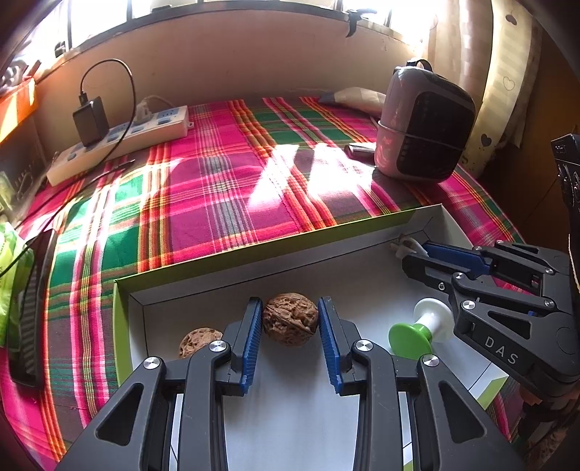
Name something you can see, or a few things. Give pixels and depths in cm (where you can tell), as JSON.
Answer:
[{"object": "brown walnut", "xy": [290, 319], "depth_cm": 10.3}, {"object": "white power strip", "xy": [137, 141], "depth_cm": 22.2}, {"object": "green packet", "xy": [11, 275]}]

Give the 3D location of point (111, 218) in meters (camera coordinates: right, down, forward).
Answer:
(-0.167, -0.026, 0.160)

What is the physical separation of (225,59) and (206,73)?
0.046 meters

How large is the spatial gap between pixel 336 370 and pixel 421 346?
0.196ft

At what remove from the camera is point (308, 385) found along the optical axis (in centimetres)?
10.6

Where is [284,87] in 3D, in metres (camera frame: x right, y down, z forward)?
(-0.011, -0.328, 0.377)

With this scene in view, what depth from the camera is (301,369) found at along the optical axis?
11.1cm

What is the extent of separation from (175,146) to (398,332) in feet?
0.968

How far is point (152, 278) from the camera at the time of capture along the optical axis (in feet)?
0.340

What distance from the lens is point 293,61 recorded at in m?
0.335

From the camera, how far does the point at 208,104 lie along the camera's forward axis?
325 mm

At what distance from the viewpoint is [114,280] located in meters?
0.127

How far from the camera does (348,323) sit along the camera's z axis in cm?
9.1

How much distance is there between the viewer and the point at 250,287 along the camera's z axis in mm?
137

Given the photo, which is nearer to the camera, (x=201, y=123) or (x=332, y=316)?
(x=332, y=316)

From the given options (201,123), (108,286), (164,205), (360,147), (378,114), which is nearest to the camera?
(108,286)

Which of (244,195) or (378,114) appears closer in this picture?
(244,195)

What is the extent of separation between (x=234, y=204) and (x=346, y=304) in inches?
4.61
